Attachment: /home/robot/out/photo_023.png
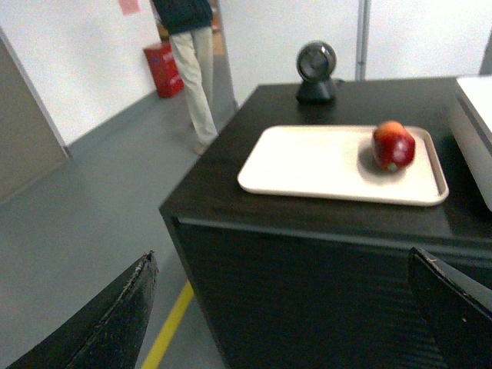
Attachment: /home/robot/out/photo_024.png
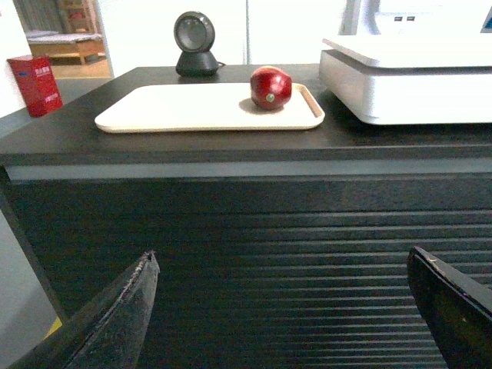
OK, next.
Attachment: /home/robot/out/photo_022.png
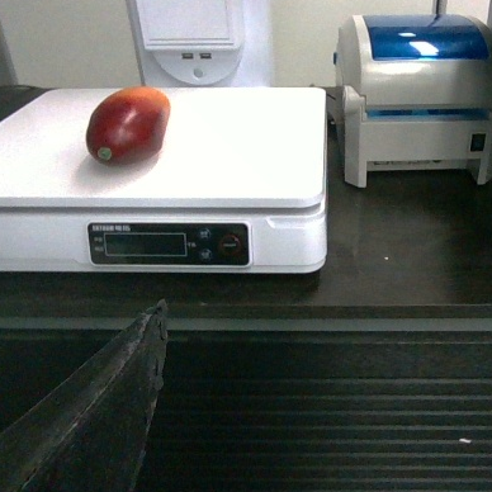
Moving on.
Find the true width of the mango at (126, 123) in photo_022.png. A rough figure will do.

around 6 cm

